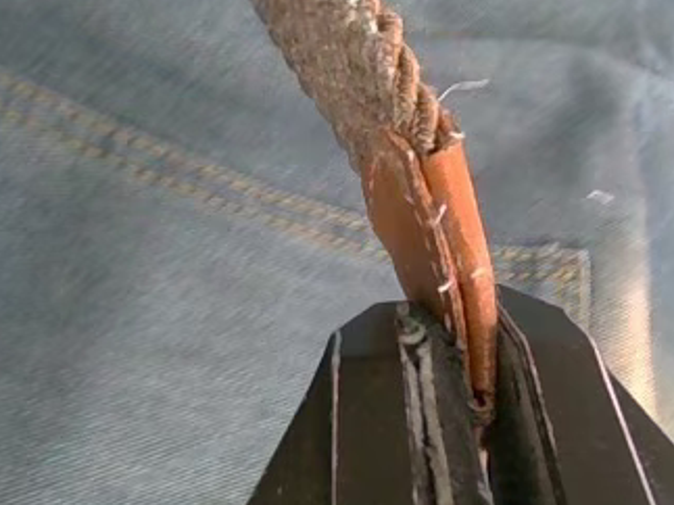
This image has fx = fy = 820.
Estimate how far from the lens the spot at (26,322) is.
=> Somewhere near 0.162m.
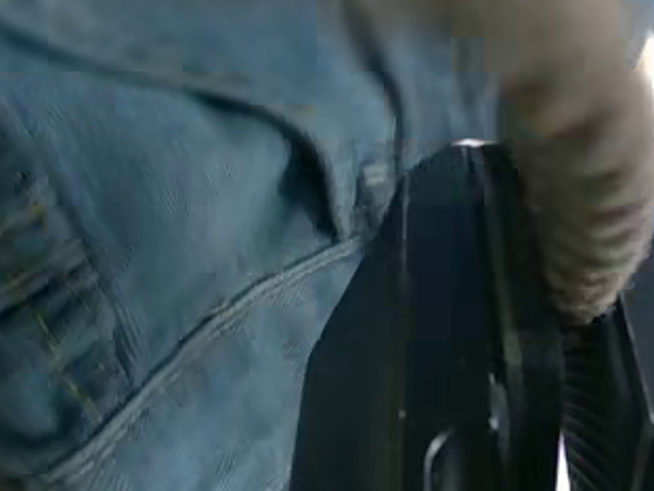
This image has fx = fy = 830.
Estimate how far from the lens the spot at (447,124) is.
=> Somewhere near 0.241m.
